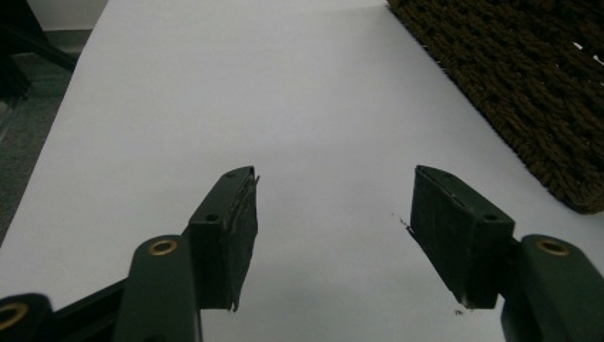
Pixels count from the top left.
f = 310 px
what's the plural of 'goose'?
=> the plural of 'goose' is 'geese'.
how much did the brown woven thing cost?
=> can't tell from the photo
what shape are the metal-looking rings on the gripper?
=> they're round.
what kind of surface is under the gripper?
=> it's a plain, smooth white surface, like a tabletop.
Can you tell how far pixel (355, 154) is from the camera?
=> I'd estimate 7.4 inches.
